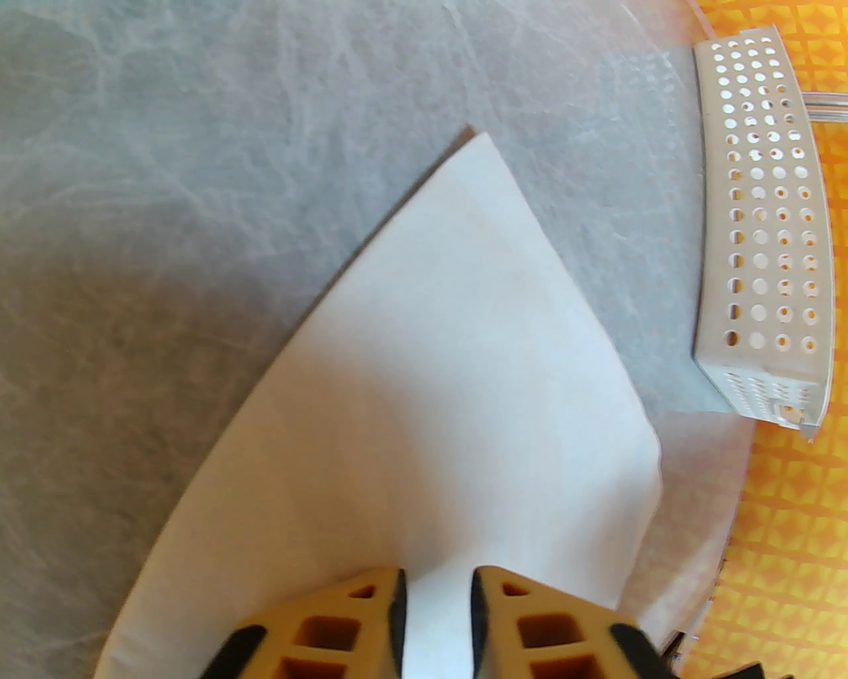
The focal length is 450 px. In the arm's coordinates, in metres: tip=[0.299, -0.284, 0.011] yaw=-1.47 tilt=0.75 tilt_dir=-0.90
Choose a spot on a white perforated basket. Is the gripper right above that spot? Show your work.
White perforated basket: pixel (764, 343)
Going straight down, the gripper lands at: (403, 559)
Error right in the picture ≈ 0.180 m
Error up in the picture ≈ 0.044 m
Picture right, in the arm's axes = (cos(yaw), sin(yaw)) = (cos(-1.47), sin(-1.47)) = (0.101, -0.995)
Picture up, in the arm's axes = (-sin(yaw), cos(yaw)) = (0.995, 0.101)
Move = error right * picture right + error up * picture up = 0.180 * (0.101, -0.995) + 0.044 * (0.995, 0.101) = (0.062, -0.175) m
Target = tip + move = (0.299, -0.284) + (0.062, -0.175) = (0.361, -0.459) m
Length of the move = sqrt(0.062^2 + (-0.175)^2) = 0.186 m
Lined up (within 0.02 m)? 0.186 >= 0.02, so no
